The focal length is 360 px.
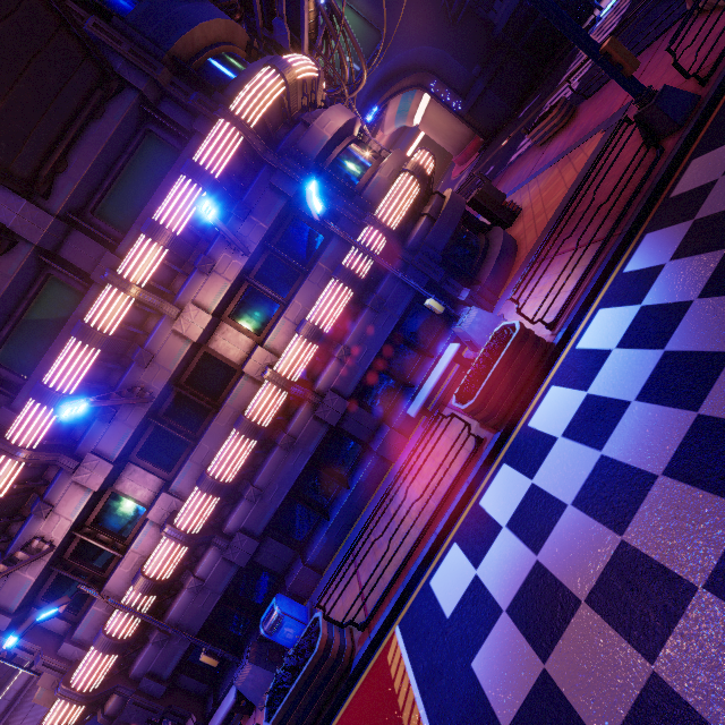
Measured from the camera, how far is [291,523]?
11883 millimetres

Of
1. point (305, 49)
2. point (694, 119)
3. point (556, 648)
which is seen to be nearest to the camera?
point (556, 648)

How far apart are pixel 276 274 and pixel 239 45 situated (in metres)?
8.13

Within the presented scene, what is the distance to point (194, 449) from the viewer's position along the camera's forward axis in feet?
35.1

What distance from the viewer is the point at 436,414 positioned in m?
7.66

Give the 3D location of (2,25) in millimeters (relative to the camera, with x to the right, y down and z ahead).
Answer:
(-7096, -6649, 7152)

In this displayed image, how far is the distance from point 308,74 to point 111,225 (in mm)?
7474

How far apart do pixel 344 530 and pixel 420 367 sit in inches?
225

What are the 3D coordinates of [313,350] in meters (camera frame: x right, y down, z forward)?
(-1.40, -0.34, 10.27)

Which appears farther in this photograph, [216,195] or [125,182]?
[125,182]

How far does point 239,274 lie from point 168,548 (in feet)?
25.7

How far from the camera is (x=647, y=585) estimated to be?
397 cm

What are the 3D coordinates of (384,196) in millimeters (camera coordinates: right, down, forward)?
(675, -5068, 11070)

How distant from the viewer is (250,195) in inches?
410

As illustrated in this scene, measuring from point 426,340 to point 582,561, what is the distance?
8.21 metres

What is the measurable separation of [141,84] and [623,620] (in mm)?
14726

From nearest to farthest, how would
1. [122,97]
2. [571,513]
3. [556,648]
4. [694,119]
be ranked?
1. [556,648]
2. [571,513]
3. [694,119]
4. [122,97]

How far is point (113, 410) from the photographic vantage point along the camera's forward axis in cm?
1012

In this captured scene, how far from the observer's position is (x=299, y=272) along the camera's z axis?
11281 mm

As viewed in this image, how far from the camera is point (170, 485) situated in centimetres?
1065

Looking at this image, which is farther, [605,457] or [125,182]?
[125,182]

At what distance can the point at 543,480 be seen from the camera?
6.07 m
